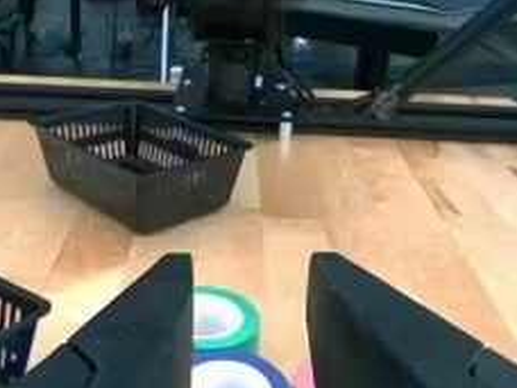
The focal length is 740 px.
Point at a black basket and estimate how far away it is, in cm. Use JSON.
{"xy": [175, 180], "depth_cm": 54.1}
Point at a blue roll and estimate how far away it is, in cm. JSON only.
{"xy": [241, 380], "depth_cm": 35.4}
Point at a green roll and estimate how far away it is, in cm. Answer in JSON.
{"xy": [225, 316], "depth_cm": 39.7}
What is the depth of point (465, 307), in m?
0.459
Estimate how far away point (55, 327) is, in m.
0.428
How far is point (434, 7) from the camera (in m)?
1.177
